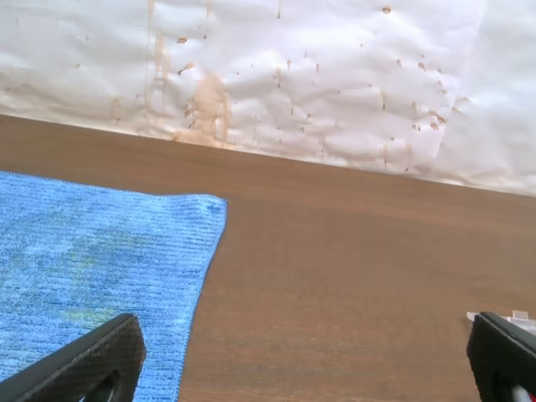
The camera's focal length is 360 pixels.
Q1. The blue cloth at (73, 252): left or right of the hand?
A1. left

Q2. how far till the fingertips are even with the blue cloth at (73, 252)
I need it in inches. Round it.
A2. 8

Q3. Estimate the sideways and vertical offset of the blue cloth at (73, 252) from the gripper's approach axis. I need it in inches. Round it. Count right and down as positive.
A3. (-9, 5)

